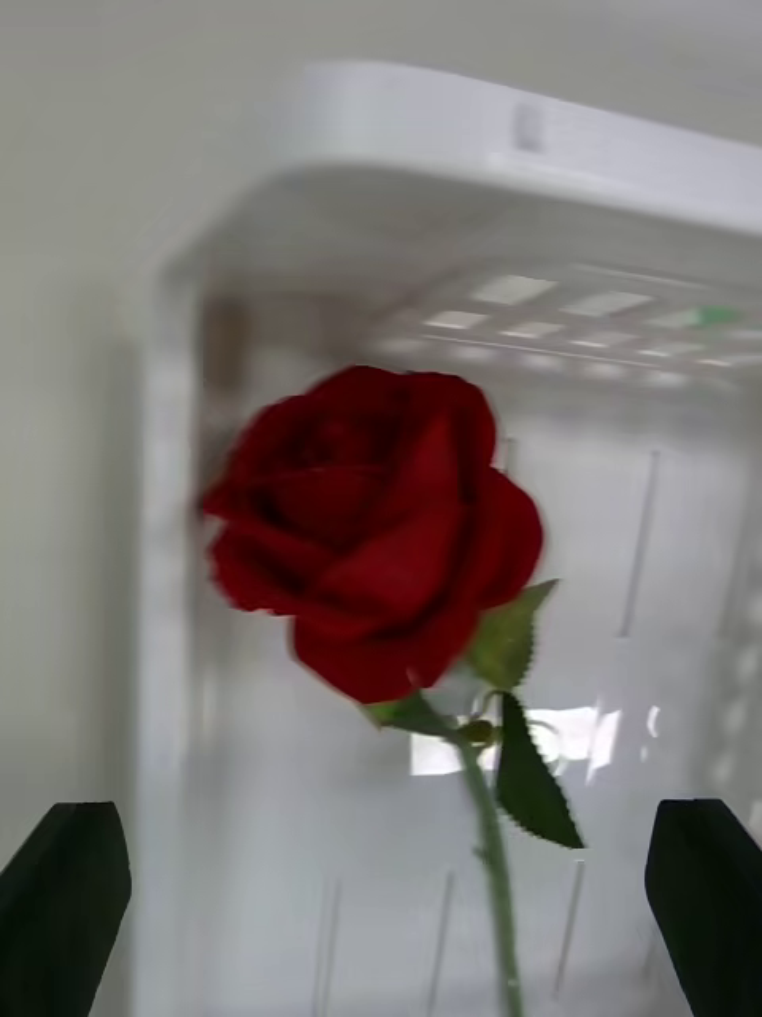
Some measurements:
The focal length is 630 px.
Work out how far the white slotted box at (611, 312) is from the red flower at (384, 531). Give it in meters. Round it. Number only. 0.09
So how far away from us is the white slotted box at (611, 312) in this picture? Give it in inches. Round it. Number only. 6
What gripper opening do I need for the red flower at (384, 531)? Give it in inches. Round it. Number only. 3
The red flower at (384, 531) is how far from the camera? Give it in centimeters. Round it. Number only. 15
